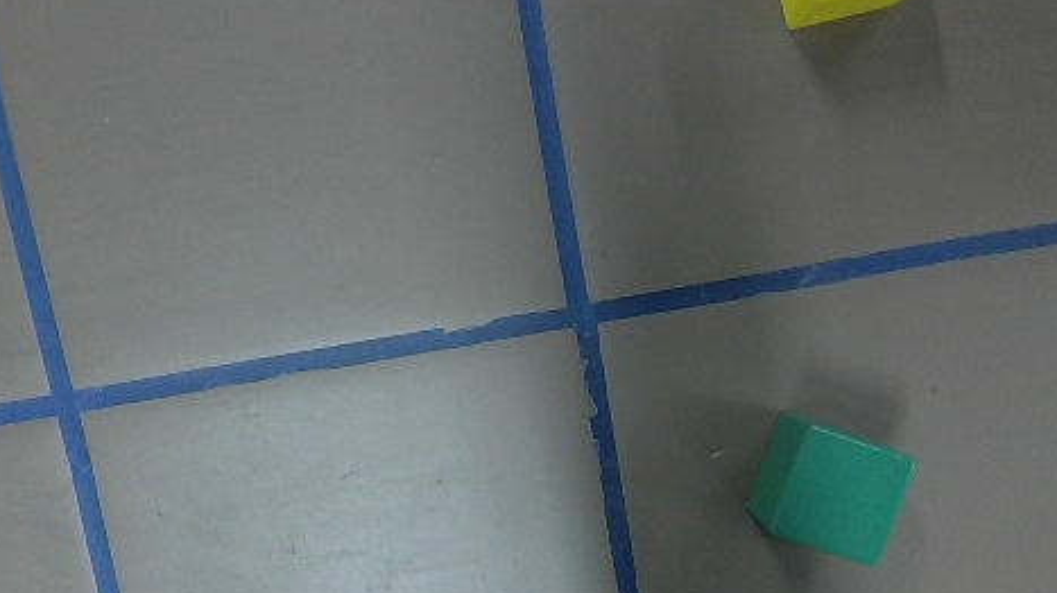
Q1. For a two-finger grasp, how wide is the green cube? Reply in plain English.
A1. Side to side, the width of the green cube is about 6.3 centimeters.

